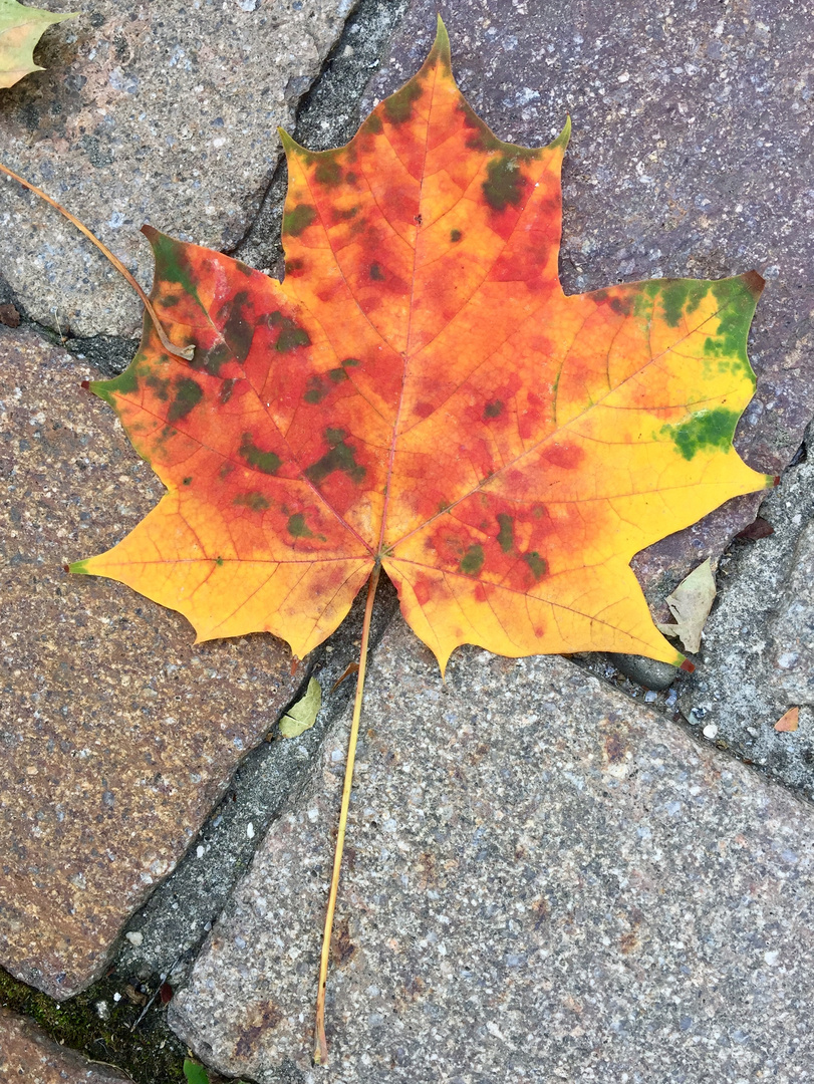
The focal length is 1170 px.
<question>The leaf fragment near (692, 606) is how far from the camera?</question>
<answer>0.28 meters</answer>
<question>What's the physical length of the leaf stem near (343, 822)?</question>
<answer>0.11 meters</answer>
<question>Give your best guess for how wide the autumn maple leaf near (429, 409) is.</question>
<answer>0.16 meters</answer>
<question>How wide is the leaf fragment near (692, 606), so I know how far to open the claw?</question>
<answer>0.01 meters</answer>
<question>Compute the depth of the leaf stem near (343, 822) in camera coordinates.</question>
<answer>0.27 meters</answer>
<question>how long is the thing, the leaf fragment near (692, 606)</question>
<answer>0.02 meters</answer>
